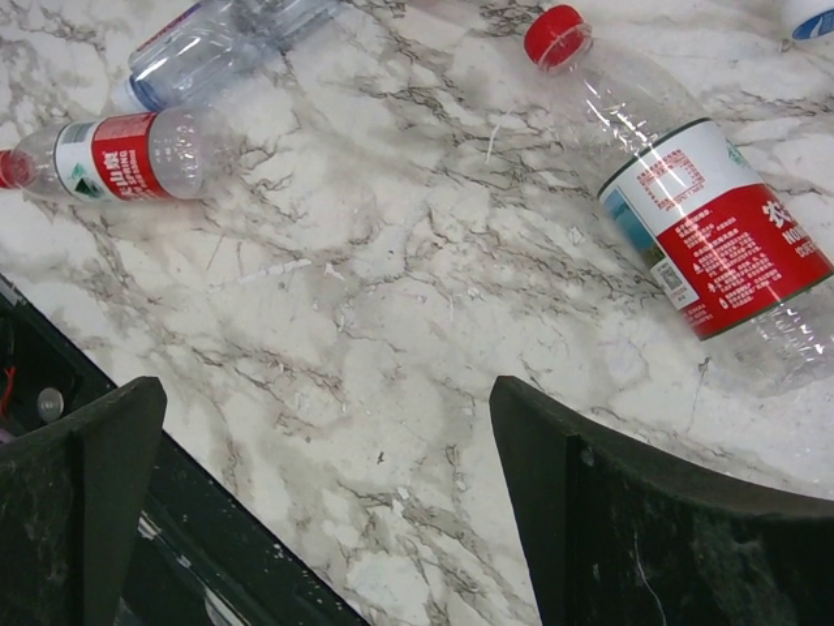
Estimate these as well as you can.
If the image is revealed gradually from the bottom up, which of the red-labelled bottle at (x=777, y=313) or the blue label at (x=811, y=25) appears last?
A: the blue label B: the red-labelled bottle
A

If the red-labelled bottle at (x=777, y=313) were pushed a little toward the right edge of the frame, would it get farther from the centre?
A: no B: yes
B

